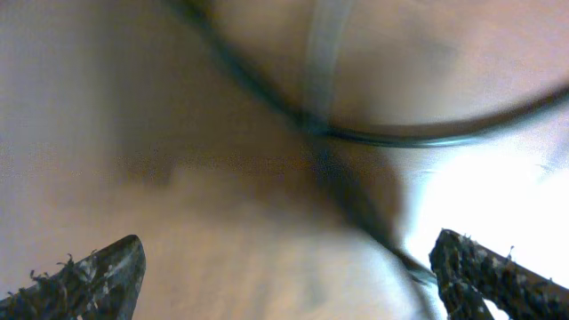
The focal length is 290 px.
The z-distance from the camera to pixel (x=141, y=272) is 4 inches.
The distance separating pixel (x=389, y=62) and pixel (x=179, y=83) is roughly 3 inches.
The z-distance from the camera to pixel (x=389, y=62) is 4 inches.
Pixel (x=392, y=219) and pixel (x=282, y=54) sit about 3 inches from each other.
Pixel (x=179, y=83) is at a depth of 5 inches.
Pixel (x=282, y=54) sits 4 inches from the camera.
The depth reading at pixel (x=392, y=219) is 5 inches.
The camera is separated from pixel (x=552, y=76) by 4 inches.
